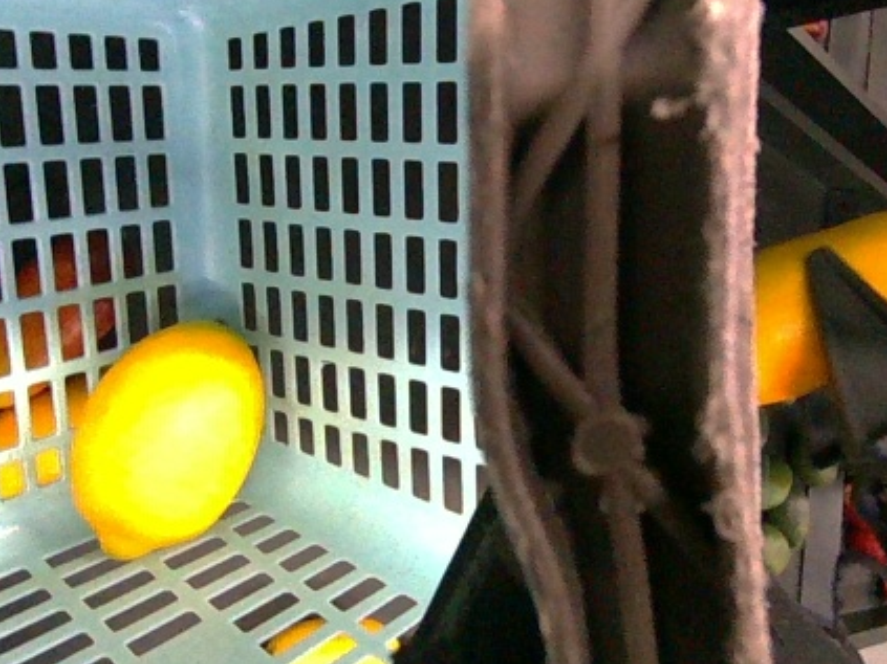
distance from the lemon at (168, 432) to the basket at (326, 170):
10.8 cm
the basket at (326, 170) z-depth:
30.1 cm
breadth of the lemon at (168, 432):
8.5 cm
